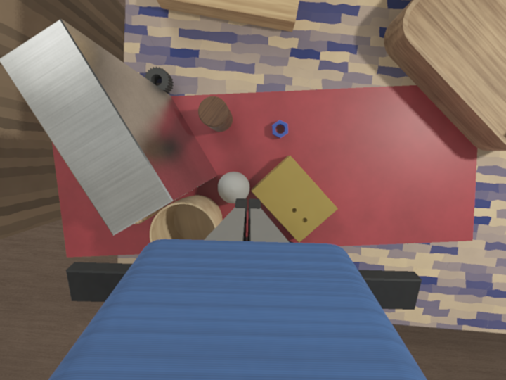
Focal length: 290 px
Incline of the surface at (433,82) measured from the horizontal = 90°
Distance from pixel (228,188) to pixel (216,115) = 3 inches
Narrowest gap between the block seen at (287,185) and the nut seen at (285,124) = 1 inch
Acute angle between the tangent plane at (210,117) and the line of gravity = 90°
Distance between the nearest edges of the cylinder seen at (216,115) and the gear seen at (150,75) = 2 inches
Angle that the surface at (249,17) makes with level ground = 90°
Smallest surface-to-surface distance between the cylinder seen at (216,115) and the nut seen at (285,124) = 2 inches
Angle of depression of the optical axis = 83°
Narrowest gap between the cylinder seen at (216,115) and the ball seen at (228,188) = 2 inches
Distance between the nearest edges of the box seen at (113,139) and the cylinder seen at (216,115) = 1 inch
